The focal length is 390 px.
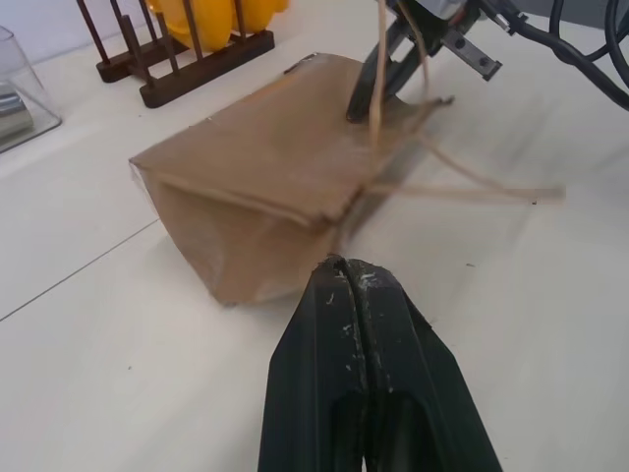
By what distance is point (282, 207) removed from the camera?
0.193 metres

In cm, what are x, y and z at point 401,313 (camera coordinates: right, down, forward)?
(1.6, 1.3, 6.9)

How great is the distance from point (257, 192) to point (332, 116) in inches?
4.20

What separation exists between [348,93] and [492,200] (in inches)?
5.86

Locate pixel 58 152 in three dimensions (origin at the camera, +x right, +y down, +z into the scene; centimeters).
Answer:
(-26.2, -8.9, 39.7)

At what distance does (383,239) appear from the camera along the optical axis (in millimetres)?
301

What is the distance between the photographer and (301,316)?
2.83 inches

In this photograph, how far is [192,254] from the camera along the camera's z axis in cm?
25.0

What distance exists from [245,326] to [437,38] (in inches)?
9.29

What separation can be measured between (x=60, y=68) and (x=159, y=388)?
0.481m

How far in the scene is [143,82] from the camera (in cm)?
47.8

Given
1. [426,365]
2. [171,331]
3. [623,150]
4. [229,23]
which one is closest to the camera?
[426,365]

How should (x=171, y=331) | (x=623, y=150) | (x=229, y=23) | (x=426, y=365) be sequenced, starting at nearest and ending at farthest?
(x=426, y=365) → (x=171, y=331) → (x=623, y=150) → (x=229, y=23)

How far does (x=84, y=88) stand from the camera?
476 mm

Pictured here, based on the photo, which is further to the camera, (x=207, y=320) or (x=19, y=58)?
(x=19, y=58)

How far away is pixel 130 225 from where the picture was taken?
32.7 centimetres

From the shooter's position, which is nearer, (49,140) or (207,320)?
(207,320)

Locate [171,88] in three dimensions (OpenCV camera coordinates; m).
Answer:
(-0.161, -0.173, 0.442)

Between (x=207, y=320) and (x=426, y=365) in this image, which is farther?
(x=207, y=320)

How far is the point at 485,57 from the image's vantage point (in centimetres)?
26.6

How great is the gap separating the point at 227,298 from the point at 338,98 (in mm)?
168

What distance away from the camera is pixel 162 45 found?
50.1 centimetres

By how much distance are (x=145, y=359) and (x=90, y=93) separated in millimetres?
370
